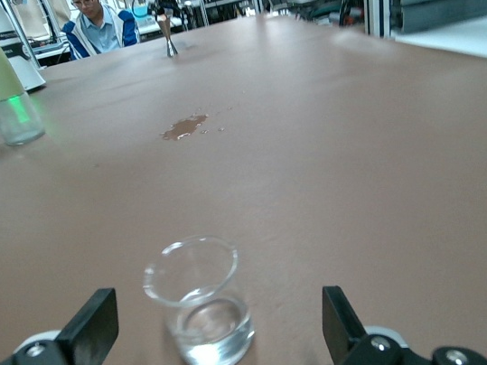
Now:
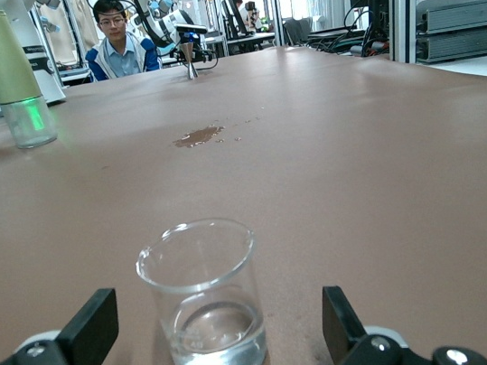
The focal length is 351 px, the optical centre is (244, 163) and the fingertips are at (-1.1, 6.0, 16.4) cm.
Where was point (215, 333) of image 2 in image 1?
[211, 325]
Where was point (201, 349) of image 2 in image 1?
[201, 341]
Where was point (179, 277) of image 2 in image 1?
[177, 287]
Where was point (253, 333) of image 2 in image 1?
[242, 322]
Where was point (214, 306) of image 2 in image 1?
[209, 303]
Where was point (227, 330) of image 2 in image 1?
[221, 321]
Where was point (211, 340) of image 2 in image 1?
[209, 331]
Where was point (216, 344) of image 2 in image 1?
[213, 335]
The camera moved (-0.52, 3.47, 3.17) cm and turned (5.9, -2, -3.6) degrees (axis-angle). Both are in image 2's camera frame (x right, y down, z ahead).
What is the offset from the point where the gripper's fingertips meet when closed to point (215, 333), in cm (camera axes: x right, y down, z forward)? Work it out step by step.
Match in image 1: (211, 325)
Lens distortion: small
Corrected for the turn = (211, 325) rotated by (-5.9, 2, 3.6) degrees = (210, 368)
Disparity in y = 368 - 333 = 35 px
Pixels from centre = 368 - 163 = 205 px
Depth = (focal length * move down - pixels from centre * move ahead) / disparity = (351 * 3.47 - 205 * 3.17) / 35 = (1217.97 - 649.85) / 35 = 568.12 / 35 = 16.2 cm
Right of the camera = (x - centre x) * depth / focal length = (215 - 244) * 16.2 / 351 = -1.3 cm
Down from the camera = (y - centre y) * depth / focal length = (333 - 163) * 16.2 / 351 = 7.8 cm
From the fingertips = (right, down, depth) - fingertips = (-1.3, 7.8, 16.2) - (-1.1, 6.0, 16.4) = (-0.2, 1.8, -0.2) cm
Between the fingers? no
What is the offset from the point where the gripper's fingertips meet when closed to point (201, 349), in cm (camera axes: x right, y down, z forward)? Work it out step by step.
Match in image 1: (201, 341)
Lens distortion: small
Corrected for the turn = (201, 341) rotated by (-5.9, 2, 3.6) degrees = (198, 385)
Disparity in y = 385 - 349 = 36 px
Pixels from centre = 385 - 163 = 222 px
Depth = (focal length * move down - pixels from centre * move ahead) / disparity = (351 * 3.47 - 222 * 3.17) / 36 = (1217.97 - 703.74) / 36 = 514.23 / 36 = 14.3 cm
Right of the camera = (x - centre x) * depth / focal length = (201 - 244) * 14.3 / 351 = -1.8 cm
Down from the camera = (y - centre y) * depth / focal length = (349 - 163) * 14.3 / 351 = 7.6 cm
From the fingertips = (right, down, depth) - fingertips = (-1.8, 7.6, 14.3) - (-1.1, 6.0, 16.4) = (-0.7, 1.6, -2.1) cm
Between the fingers? maybe
